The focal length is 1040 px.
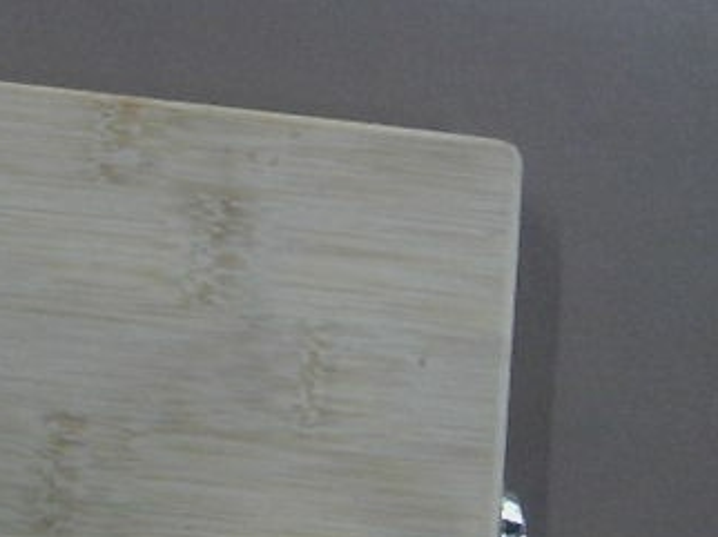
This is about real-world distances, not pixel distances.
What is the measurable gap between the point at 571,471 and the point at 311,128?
0.08m

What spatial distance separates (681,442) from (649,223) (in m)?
0.04

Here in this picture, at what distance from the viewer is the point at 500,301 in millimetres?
177

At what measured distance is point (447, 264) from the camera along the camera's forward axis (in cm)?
17.6

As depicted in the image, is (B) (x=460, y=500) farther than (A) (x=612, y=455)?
No

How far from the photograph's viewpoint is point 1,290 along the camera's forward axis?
164mm

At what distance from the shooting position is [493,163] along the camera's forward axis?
18.0cm

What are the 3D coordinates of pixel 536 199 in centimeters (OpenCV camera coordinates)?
(3.2, -1.3, 19.7)

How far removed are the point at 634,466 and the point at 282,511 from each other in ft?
0.22

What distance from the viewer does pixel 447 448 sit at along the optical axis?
173 millimetres

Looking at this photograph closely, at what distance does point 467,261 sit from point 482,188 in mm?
13

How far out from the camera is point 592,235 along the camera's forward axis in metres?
0.20

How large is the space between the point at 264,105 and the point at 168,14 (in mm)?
25

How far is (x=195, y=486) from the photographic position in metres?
0.17

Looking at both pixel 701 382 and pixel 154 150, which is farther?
pixel 701 382

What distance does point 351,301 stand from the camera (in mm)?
173

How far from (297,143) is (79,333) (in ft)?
0.16

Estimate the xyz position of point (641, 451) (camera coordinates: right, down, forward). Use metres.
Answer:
(0.050, 0.032, 0.194)

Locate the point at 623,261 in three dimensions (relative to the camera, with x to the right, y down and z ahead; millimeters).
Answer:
(48, -1, 198)

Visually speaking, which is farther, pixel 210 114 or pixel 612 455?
pixel 612 455

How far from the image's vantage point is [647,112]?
203 mm
